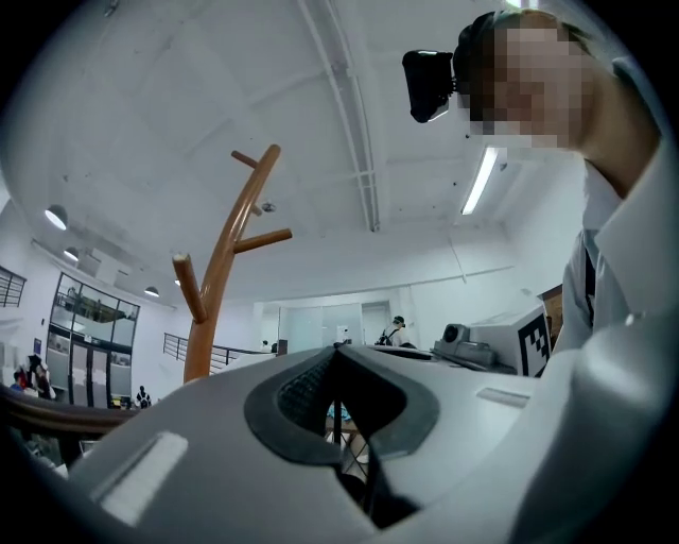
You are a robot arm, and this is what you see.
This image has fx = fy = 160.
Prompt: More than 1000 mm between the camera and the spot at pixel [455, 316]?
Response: yes

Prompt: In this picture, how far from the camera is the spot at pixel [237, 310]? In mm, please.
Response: The spot at pixel [237, 310] sits about 3548 mm away.

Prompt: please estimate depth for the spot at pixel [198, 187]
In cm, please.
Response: The depth is 214.3 cm.

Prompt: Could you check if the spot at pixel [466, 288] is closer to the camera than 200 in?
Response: yes

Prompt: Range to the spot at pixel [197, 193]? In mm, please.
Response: About 2242 mm from the camera.

